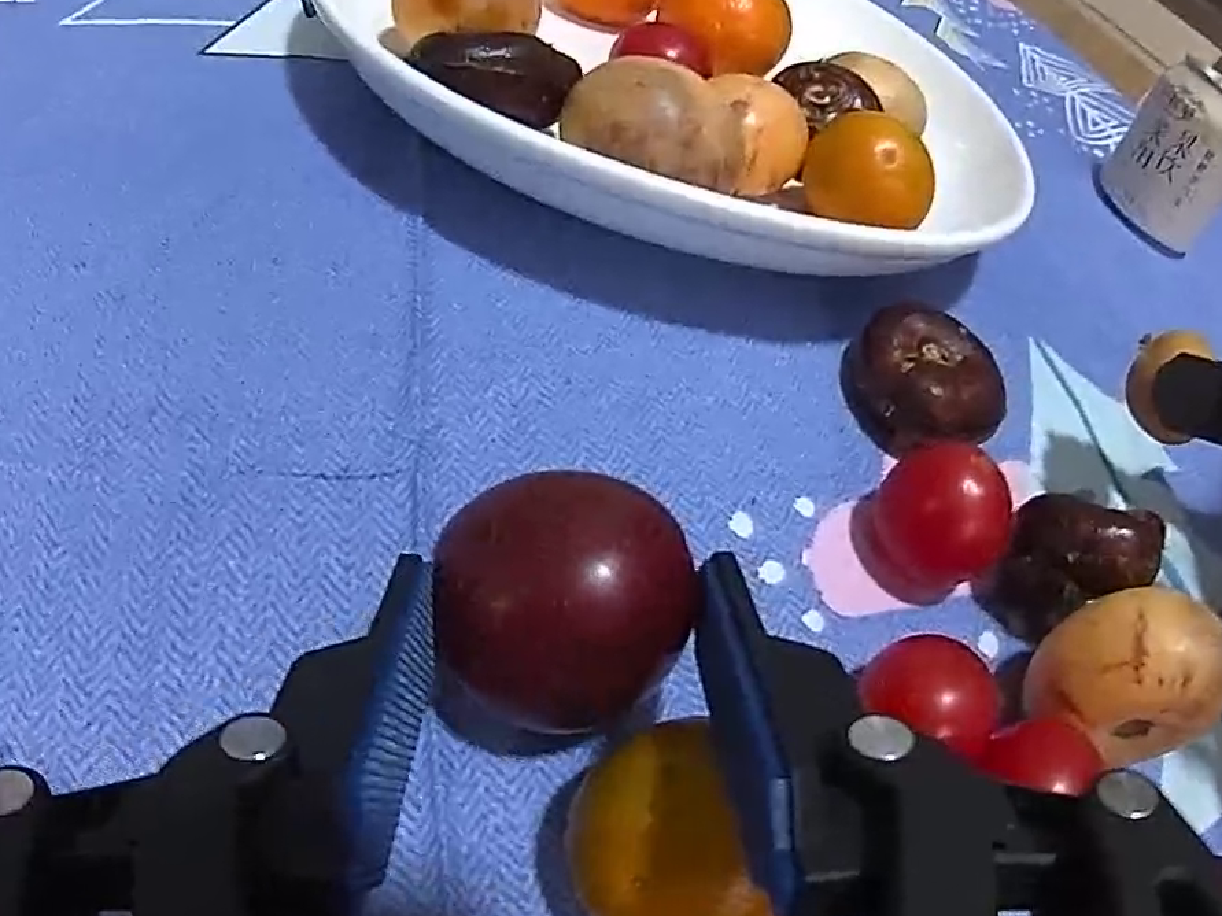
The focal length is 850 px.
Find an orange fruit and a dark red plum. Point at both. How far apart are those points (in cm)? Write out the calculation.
Orange fruit: pixel (664, 841), depth: about 9.7 cm
Dark red plum: pixel (561, 595), depth: about 11.0 cm
Offset in the image plane: about 3.3 cm
Depth offset = 11.0 - 9.7 = 1.3 cm
Distance = sqrt(offset in the image plane^2 + depth offset^2) = sqrt(3.3^2 + 1.3^2) = 3.5 cm
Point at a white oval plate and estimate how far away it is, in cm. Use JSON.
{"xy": [973, 129], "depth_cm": 28.9}
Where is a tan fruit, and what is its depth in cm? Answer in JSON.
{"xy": [1130, 669], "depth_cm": 12.3}
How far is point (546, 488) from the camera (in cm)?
12.2
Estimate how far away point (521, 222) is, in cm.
21.8
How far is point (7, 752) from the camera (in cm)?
10.1
